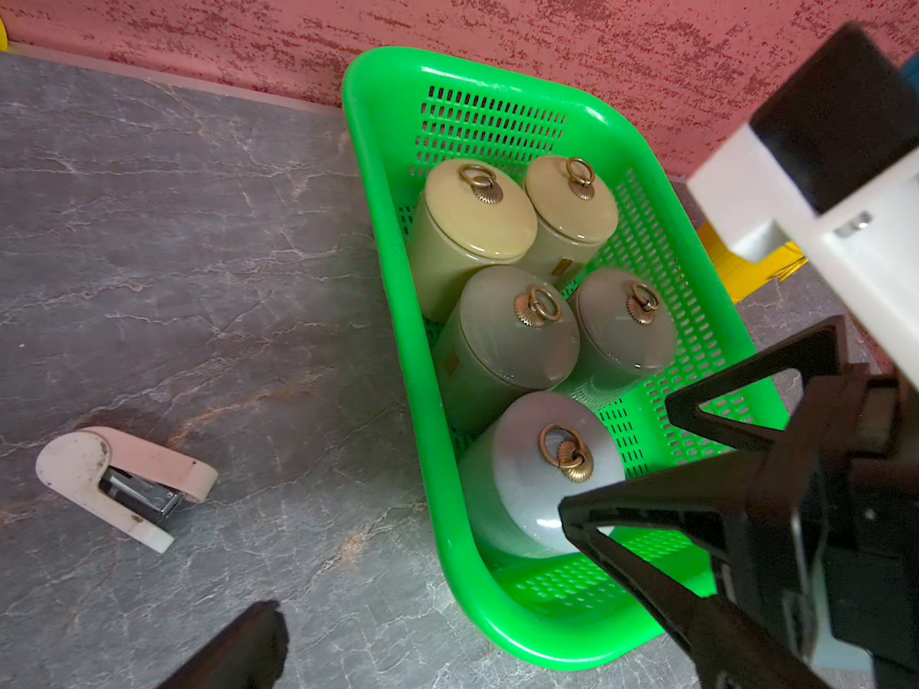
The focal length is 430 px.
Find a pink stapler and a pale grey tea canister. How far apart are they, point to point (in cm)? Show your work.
Pink stapler: pixel (122, 480), depth ≈ 20.8 cm
Pale grey tea canister: pixel (534, 475), depth ≈ 21.1 cm
Offset across the image ≈ 20.1 cm
Depth offset = 21.1 - 20.8 = 0.3 cm
Straight-line distance = √(offset across the image² + depth offset²) = √(20.1² + 0.3²) = 20.1 cm
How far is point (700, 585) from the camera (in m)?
0.224
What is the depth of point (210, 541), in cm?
23.0
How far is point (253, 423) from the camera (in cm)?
26.2
